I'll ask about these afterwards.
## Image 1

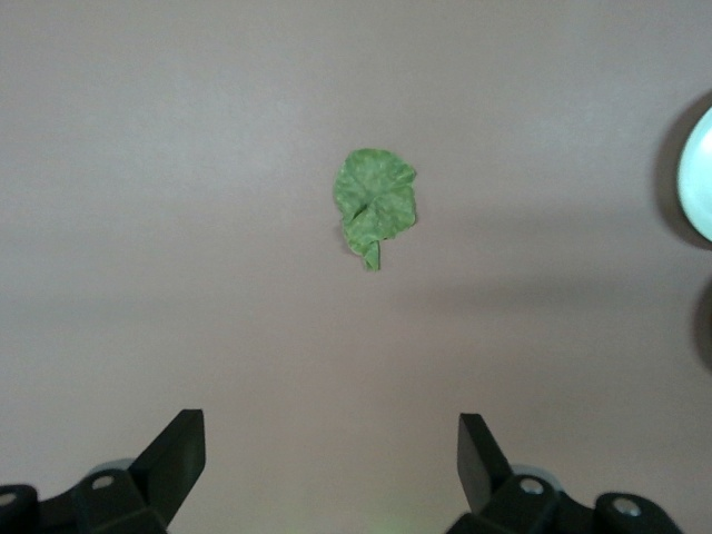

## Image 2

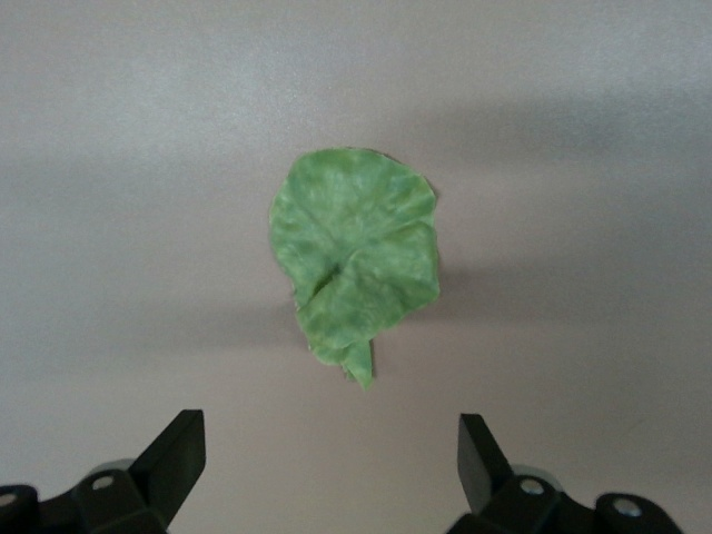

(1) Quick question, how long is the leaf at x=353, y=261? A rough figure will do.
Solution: 15 cm
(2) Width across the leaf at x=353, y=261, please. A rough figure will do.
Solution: 9 cm
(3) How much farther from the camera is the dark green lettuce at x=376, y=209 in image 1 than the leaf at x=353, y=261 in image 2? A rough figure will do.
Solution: 27 cm
